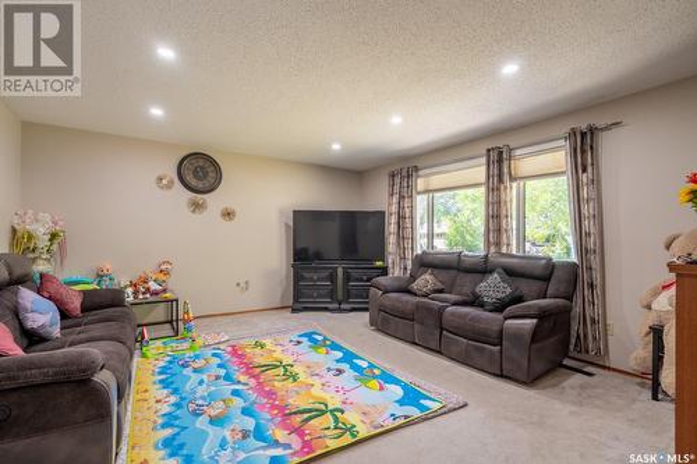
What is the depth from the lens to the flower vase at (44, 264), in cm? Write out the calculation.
Edges: (33, 264), (53, 264)
Real size across the view ≈ 21.6 cm
Size in the image = 53 − 33 = 20 px
Focal length ≈ 320 px
Distance = focal length × real size / size in the image = 320 × 21.6 / 20 = 345.6 cm
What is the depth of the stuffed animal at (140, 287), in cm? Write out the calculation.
Edges: (143, 272), (142, 298)
Real size across the view ≈ 32.4 cm
Size in the image = √((143 − 142)² + (298 − 272)²) = 26 px
Distance = focal length × real size / size in the image = 320 × 32.4 / 26 = 398.8 cm
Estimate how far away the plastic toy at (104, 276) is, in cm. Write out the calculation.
Edges: (106, 263), (106, 288)
Real size across the view ≈ 31.1 cm
Size in the image = 288 − 263 = 25 px
Distance = focal length × real size / size in the image = 320 × 31.1 / 25 = 398.1 cm
